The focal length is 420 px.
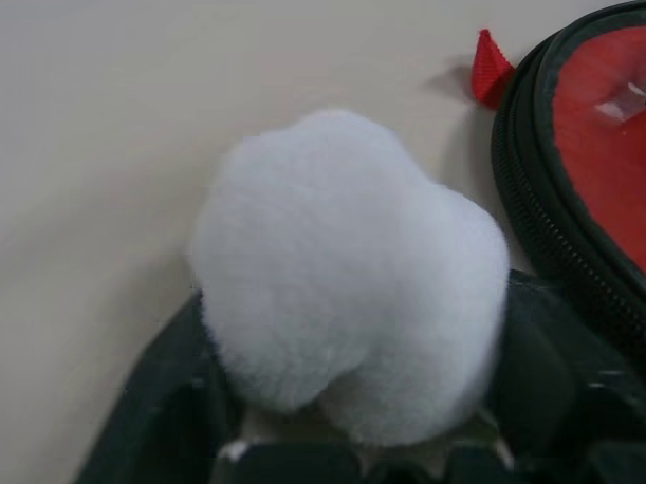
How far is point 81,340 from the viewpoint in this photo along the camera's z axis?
0.099 meters

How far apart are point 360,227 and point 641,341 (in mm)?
74

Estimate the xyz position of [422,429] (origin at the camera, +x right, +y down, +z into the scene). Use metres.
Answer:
(0.018, 0.033, 0.073)

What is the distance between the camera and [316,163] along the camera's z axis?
68 mm

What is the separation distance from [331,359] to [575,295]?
7.0 cm

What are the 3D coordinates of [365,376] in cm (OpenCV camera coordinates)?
(0.7, 2.3, 6.9)

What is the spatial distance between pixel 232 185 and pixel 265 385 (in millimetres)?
33

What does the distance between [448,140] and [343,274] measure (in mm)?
108

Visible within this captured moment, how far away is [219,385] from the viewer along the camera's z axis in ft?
0.214

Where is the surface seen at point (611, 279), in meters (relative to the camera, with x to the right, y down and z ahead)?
(0.066, 0.009, 0.094)

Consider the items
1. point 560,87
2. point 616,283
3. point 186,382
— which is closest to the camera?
point 186,382

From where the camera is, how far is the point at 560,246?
0.104 meters

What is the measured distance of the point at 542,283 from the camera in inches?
3.23

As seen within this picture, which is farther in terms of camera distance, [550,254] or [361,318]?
[550,254]

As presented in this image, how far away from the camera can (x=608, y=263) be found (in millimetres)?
95

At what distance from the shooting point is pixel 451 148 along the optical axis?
14.9 centimetres

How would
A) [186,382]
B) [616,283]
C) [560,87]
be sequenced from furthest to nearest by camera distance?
1. [560,87]
2. [616,283]
3. [186,382]

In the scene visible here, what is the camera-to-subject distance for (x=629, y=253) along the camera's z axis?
4.29 inches

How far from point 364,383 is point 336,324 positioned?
1.4 centimetres

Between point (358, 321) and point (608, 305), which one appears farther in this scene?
point (608, 305)

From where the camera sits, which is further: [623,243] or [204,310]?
[623,243]

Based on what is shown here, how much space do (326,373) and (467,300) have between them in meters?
0.026

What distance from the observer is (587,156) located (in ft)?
0.407
